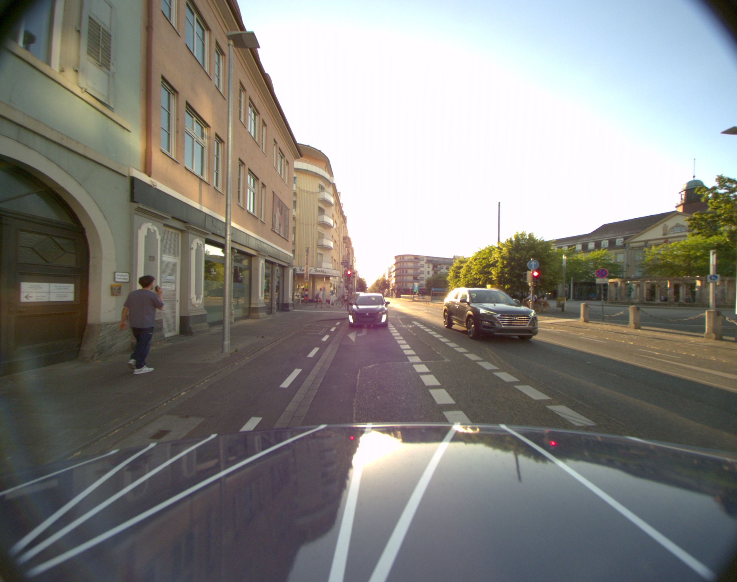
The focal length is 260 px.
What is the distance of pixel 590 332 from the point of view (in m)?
11.8

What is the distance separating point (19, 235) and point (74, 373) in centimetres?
244

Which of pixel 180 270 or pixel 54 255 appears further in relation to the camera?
pixel 180 270

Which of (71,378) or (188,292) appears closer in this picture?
(71,378)

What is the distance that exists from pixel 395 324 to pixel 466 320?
473 cm

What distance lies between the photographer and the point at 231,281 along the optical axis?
33.6ft

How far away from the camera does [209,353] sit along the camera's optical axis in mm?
6207

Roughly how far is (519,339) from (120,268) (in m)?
10.0

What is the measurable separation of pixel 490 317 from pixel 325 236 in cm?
3202

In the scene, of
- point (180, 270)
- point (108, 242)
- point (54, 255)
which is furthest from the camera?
point (180, 270)

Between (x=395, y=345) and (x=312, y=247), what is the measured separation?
93.1 feet

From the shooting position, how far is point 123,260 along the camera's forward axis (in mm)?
5532

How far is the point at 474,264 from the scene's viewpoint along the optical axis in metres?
30.7

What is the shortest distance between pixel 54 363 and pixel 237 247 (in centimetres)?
657

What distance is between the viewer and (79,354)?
4.86 metres

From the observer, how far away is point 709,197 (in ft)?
39.2

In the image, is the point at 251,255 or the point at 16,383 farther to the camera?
the point at 251,255

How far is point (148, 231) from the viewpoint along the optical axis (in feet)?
19.9

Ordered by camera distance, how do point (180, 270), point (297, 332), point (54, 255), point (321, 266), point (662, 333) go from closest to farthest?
1. point (54, 255)
2. point (180, 270)
3. point (297, 332)
4. point (662, 333)
5. point (321, 266)

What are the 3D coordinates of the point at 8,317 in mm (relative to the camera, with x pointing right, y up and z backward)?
(-5565, -369, -3982)

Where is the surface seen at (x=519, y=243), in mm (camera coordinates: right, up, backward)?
(13624, 4528, -23544)

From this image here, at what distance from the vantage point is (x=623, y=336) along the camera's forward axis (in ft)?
34.7

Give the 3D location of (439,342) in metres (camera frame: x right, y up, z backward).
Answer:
(2.24, -1.55, -8.31)
